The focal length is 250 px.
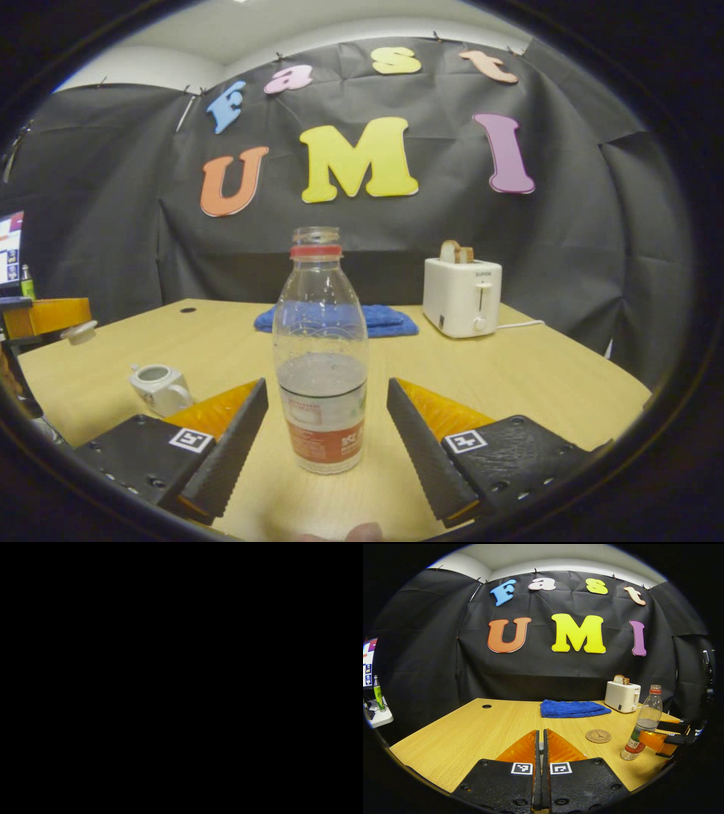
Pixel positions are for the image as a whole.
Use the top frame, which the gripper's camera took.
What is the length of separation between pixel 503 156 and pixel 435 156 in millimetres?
218

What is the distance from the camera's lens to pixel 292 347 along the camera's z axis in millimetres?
121

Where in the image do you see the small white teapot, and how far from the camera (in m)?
(159, 385), 0.157 m

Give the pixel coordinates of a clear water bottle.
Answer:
(320,360)

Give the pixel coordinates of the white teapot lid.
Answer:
(78, 332)

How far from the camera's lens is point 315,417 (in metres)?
0.119

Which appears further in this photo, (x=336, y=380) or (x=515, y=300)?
(x=515, y=300)

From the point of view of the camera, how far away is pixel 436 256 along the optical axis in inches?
26.42

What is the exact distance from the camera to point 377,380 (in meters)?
0.329

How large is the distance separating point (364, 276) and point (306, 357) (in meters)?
0.604

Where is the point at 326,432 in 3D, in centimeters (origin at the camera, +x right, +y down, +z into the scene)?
(-1.9, 11.8, 12.1)

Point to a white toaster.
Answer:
(462, 298)

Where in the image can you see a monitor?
[4,258]

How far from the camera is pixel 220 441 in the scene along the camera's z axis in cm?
6.1

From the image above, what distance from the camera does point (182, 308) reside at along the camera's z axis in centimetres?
68.0

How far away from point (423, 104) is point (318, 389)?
2.974ft

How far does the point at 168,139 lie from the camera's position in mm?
823

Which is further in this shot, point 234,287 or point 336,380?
point 234,287

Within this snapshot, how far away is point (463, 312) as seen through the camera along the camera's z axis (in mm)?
451

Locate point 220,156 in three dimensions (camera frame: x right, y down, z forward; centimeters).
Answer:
(-59.0, -57.4, 79.5)

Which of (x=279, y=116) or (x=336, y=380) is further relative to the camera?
(x=279, y=116)

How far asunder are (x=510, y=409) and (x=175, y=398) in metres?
0.395
